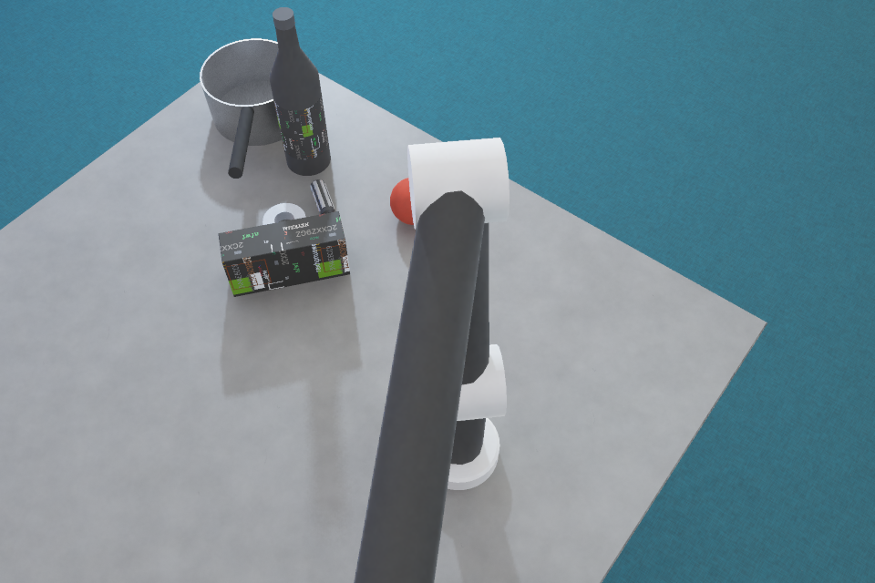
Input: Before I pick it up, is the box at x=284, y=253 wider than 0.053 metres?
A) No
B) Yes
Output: B)
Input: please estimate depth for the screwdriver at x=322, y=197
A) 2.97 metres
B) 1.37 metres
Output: B)
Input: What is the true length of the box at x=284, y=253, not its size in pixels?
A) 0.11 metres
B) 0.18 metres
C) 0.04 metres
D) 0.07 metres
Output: B)
